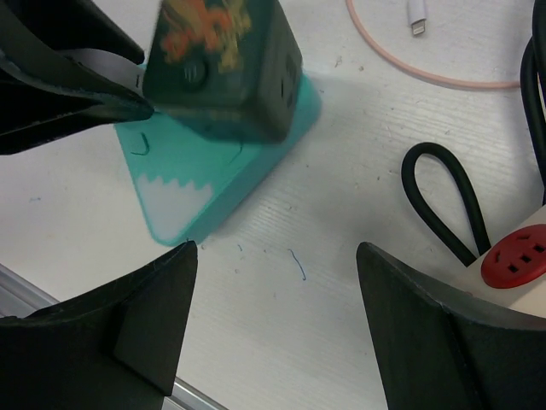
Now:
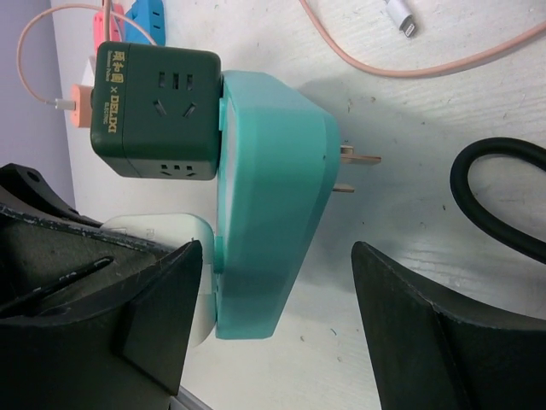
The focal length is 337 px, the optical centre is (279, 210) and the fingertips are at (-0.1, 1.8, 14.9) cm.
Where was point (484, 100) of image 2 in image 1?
[440, 114]
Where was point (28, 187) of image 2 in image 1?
out of view
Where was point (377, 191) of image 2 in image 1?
[330, 145]
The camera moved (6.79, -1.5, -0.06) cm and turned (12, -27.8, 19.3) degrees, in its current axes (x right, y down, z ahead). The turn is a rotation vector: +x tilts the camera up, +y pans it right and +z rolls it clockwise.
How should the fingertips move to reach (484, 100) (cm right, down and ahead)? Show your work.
In image 1: (440, 114)
Lens distortion: small
Corrected for the turn = (440, 114) rotated by (-12, 27.8, -19.3) degrees = (646, 65)
Parallax in x = 646 - 484 = 162 px
Pixels from centre = 646 - 279 = 367 px
Depth = (focal length * move right - pixels from centre * move ahead) / parallax = (337 * 6.79 - 367 * (-0.06)) / 162 = (2288.23 - (-22.02)) / 162 = 2310.25 / 162 = 14.3 cm
Right of the camera = (x - centre x) * depth / focal length = (484 - 279) * 14.3 / 337 = 8.7 cm
Down from the camera = (y - centre y) * depth / focal length = (100 - 210) * 14.3 / 337 = -4.7 cm
Offset = (right, down, depth) - fingertips = (8.7, -4.7, 14.3) - (-0.1, 1.8, 14.9) = (8.8, -6.5, -0.6) cm
Between the fingers? no
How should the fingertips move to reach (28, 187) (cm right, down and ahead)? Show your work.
In image 1: out of view, so can't triangulate
Estimated depth ~ 18.0 cm
Right of the camera ~ -13.6 cm
Down from the camera ~ -1.2 cm
Offset = (right, down, depth) - fingertips = (-13.6, -1.2, 18.0) - (-0.1, 1.8, 14.9) = (-13.5, -3.0, 3.1) cm
Between the fingers? no
